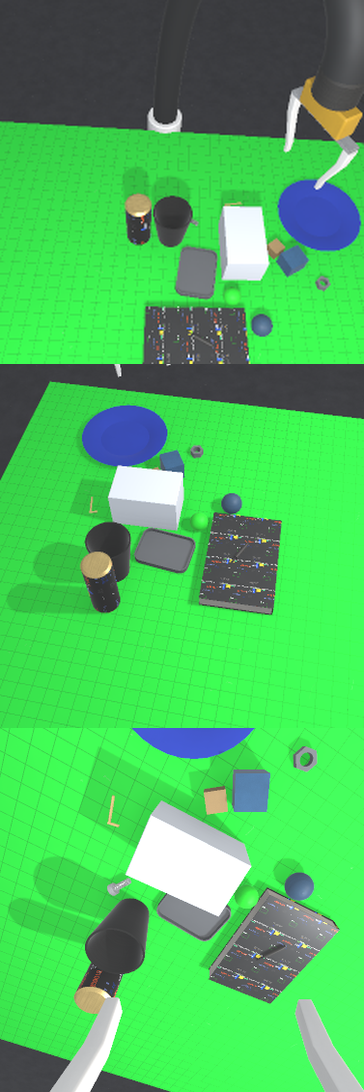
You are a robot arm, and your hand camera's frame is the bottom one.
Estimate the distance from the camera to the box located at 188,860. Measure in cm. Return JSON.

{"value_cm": 34.6}

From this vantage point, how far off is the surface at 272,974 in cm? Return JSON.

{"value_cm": 51.0}

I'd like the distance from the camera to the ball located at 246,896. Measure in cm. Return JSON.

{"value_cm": 42.2}

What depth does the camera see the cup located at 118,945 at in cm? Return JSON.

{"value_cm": 47.1}

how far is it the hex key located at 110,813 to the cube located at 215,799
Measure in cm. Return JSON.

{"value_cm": 15.0}

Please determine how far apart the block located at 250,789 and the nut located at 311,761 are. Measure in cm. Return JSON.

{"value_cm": 9.0}

